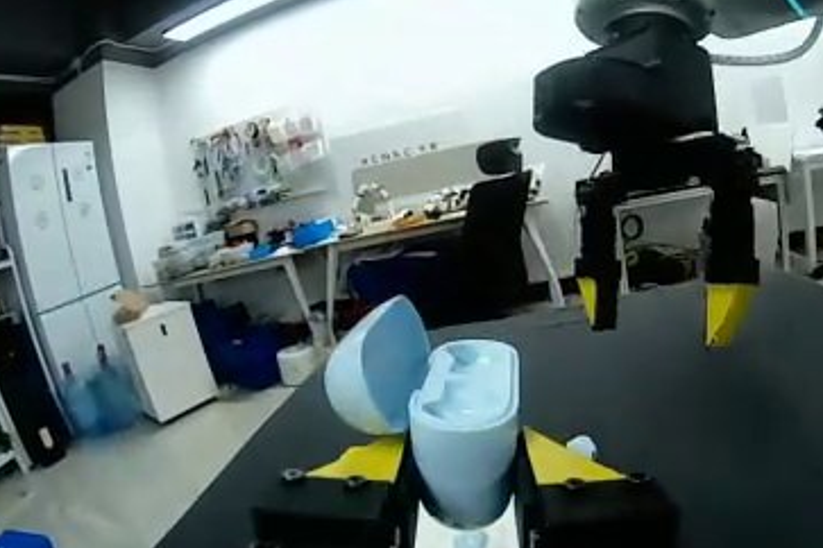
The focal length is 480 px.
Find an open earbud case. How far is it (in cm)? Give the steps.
Location: (461, 417)
Opposite edges: (363, 320), (509, 466)
Size in the image = sqrt((509 - 363)**2 + (466 - 320)**2) = 206 px
Actual size ~ 4.6 cm
Distance = focal length * actual size / size in the image = 480 * 4.6 / 206 = 10.7 cm
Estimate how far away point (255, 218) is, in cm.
324.9
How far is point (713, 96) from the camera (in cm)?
25.0
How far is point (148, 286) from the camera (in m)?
2.860
